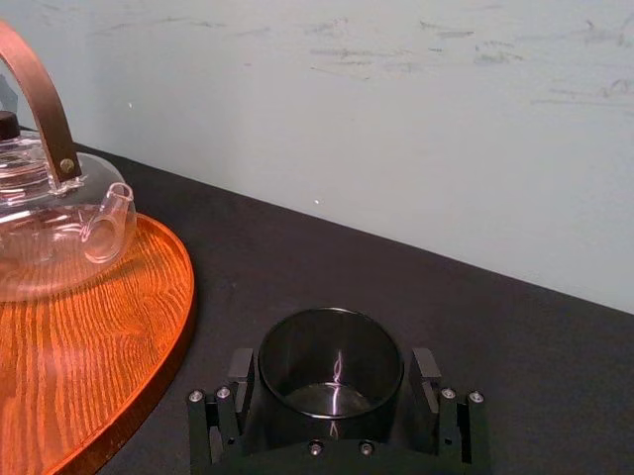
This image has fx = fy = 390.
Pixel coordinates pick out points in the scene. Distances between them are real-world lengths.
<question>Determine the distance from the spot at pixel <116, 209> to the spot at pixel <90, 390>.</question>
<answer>approximately 4.6 in</answer>
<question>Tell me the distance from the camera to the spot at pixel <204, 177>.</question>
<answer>approximately 19.8 in</answer>
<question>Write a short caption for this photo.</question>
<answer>A black cup sits between a gripper's fingers, with a clear glass teapot off to the left.</answer>
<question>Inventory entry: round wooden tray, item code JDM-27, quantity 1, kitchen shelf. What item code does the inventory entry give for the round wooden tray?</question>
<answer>The inventory entry gives the item code JDM-27.</answer>
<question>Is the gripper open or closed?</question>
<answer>Open, with its fingers apart</answer>
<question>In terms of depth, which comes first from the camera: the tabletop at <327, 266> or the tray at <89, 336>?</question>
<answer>the tray</answer>
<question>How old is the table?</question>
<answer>I can't tell the table's age from a photo.</answer>
